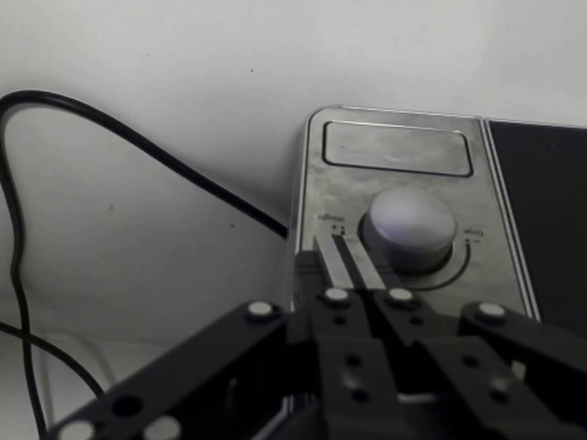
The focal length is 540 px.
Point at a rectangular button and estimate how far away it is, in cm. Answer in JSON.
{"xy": [397, 148], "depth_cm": 22.5}
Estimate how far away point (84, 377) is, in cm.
46.0
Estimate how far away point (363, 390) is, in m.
0.087
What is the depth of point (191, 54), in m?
0.252
